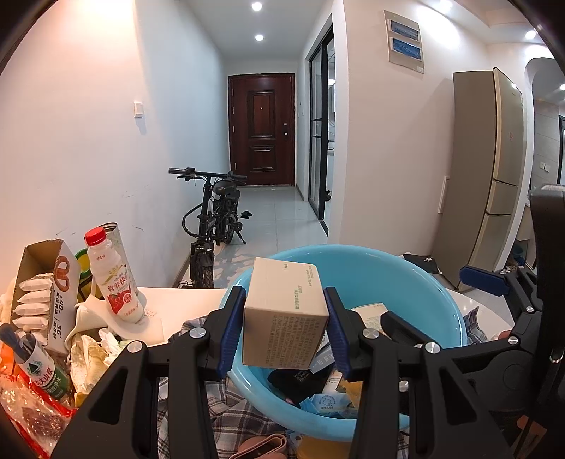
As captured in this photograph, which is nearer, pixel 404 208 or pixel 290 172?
pixel 404 208

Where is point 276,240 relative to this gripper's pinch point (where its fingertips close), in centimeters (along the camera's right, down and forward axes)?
(-4.6, 1.1, 203.3)

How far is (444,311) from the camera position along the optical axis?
210 mm

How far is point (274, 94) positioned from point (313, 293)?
3960 millimetres

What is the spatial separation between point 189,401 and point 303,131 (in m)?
3.42

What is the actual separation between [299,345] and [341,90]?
1.58 meters

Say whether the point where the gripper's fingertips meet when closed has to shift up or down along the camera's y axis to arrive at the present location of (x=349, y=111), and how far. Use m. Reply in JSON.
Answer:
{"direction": "up", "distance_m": 0.822}

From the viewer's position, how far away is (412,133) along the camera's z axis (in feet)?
3.99

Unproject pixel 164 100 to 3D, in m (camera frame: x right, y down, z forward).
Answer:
(-0.814, -0.941, 1.127)

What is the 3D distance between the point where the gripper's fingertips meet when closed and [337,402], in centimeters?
15.0

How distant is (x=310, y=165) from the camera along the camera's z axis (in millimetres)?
2928

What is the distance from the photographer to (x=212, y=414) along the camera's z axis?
0.19 meters

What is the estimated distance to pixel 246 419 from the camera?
0.19 metres

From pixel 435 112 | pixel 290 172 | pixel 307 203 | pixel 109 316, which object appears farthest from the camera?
pixel 290 172

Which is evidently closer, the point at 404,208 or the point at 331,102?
the point at 404,208

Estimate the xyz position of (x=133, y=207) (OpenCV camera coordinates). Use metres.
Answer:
(-0.792, -0.151, 0.960)

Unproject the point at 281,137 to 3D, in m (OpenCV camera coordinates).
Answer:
(0.011, -1.739, 3.561)

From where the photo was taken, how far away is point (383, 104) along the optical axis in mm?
1130

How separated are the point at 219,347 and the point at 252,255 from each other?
1.87 m

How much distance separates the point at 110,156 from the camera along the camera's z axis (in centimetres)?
72.0

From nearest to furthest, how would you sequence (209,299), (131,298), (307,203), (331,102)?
(131,298) → (209,299) → (331,102) → (307,203)

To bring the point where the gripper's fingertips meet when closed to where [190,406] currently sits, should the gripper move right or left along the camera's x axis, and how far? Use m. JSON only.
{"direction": "left", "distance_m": 0.025}

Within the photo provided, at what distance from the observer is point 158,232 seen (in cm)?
124.3

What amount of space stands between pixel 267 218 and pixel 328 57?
6.831 ft

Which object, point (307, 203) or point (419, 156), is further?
point (307, 203)

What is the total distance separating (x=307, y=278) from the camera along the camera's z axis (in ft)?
0.41

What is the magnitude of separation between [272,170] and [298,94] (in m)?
1.45
